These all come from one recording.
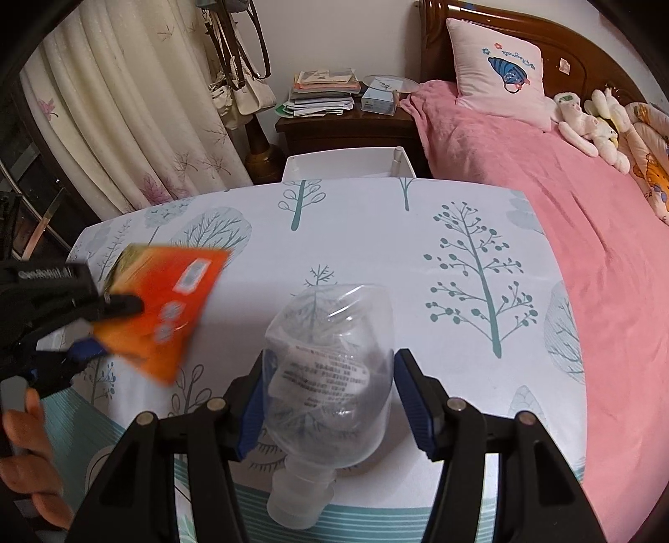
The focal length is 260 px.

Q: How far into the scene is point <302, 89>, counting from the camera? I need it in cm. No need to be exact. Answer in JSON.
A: {"result_cm": 61}
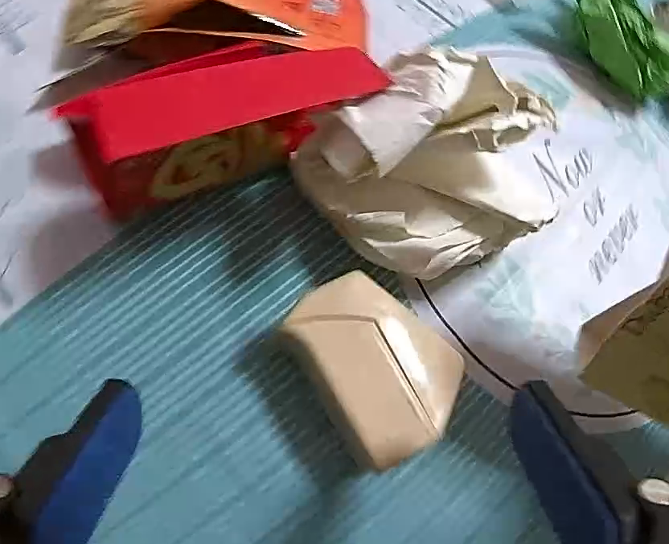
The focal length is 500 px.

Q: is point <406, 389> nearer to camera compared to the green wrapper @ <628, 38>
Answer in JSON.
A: {"result": true}
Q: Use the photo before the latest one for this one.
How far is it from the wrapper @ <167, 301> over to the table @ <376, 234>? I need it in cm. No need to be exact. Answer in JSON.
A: {"result_cm": 17}
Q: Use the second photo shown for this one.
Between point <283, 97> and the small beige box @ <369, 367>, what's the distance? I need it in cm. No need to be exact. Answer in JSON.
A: {"result_cm": 8}
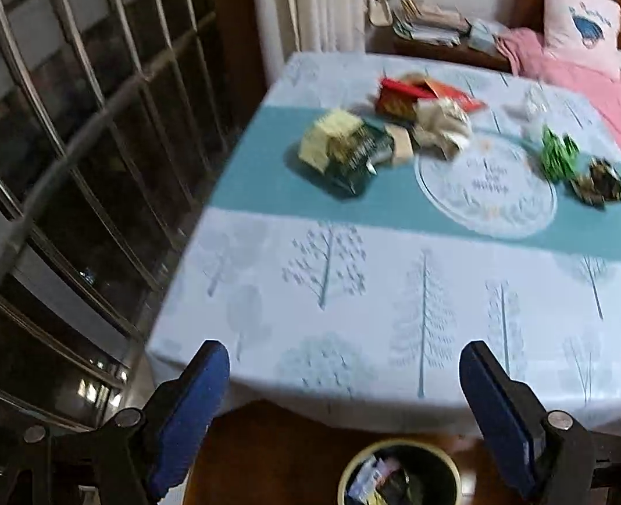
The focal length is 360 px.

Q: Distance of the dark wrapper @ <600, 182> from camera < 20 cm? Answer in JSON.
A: {"result": false}
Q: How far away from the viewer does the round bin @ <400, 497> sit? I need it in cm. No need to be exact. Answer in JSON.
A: {"result_cm": 67}
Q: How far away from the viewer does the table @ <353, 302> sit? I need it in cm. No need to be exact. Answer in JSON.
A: {"result_cm": 34}
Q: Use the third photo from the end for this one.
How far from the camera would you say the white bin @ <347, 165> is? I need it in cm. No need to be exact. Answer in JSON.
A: {"result_cm": 66}
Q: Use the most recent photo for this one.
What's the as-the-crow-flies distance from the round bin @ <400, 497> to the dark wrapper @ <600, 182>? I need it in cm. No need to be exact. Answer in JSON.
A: {"result_cm": 75}
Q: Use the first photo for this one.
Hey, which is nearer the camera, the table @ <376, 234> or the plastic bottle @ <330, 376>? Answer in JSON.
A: {"result": "plastic bottle"}
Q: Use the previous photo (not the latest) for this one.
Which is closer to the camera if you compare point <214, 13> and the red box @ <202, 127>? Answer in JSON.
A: {"result": "red box @ <202, 127>"}
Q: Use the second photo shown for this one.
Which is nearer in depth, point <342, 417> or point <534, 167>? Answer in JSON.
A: {"result": "point <342, 417>"}
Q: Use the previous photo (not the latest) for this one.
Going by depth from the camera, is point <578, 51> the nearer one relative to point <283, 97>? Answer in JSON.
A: {"result": false}
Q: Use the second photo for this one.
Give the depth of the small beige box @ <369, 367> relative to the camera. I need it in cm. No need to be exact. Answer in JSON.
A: {"result_cm": 14}
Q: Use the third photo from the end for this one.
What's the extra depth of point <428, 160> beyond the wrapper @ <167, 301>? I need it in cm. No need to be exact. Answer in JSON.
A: {"result_cm": 44}
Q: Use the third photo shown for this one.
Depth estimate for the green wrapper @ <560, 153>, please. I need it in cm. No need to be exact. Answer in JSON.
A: {"result_cm": 38}
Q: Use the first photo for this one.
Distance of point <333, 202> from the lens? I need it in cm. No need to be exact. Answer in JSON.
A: {"result_cm": 20}
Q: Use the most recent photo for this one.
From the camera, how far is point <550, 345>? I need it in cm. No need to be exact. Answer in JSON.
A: {"result_cm": 28}
